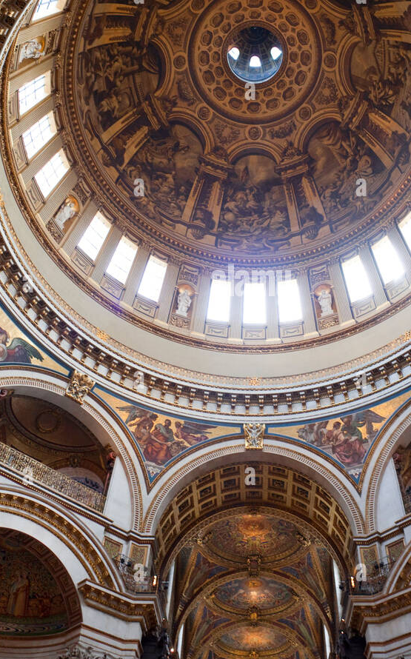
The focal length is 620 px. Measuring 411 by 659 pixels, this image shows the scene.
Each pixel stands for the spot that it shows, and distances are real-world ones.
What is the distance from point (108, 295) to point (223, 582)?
1417 centimetres

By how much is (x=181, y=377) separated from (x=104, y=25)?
552 inches

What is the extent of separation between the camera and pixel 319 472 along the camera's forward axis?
65.3ft

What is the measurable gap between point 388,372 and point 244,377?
18.0 ft

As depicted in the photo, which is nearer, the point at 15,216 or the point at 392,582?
the point at 392,582

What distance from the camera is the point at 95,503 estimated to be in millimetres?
18552

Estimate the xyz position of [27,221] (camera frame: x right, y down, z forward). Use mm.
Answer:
(-5869, -3583, 20891)

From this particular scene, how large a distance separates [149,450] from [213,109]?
677 inches

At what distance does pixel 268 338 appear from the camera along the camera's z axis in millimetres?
24840

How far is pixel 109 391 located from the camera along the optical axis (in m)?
20.4

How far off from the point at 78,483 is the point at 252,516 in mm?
8863

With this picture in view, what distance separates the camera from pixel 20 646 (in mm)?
16067

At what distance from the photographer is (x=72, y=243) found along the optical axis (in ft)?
76.4

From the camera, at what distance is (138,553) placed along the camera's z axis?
58.6 feet

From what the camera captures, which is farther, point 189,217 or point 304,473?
point 189,217

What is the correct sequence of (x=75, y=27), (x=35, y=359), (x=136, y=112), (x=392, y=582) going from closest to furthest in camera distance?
(x=392, y=582) → (x=35, y=359) → (x=75, y=27) → (x=136, y=112)

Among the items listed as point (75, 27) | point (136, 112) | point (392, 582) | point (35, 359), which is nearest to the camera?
point (392, 582)

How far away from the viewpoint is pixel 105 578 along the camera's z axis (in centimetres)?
1638

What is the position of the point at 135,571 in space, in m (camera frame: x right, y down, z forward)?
(-1.92, 6.70, 17.34)

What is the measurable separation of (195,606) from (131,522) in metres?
13.3

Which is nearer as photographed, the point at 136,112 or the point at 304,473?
the point at 304,473

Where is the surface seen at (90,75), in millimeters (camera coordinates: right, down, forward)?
(-4520, -10082, 24645)

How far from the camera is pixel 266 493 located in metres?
22.6
